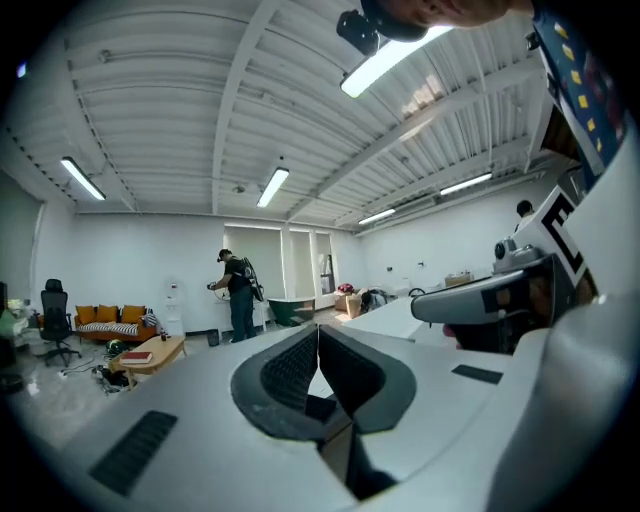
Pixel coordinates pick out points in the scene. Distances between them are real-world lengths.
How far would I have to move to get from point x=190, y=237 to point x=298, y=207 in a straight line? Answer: The real-world distance between point x=190, y=237 and point x=298, y=207 is approximately 2.67 metres.
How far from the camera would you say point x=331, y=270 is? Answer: Relative to the camera, point x=331, y=270 sits at a depth of 5.24 metres.
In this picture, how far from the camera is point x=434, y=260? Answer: From the lens, point x=434, y=260 is about 3.94 metres away.
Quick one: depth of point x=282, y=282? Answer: Point x=282, y=282 has a depth from the camera of 4.15 metres.
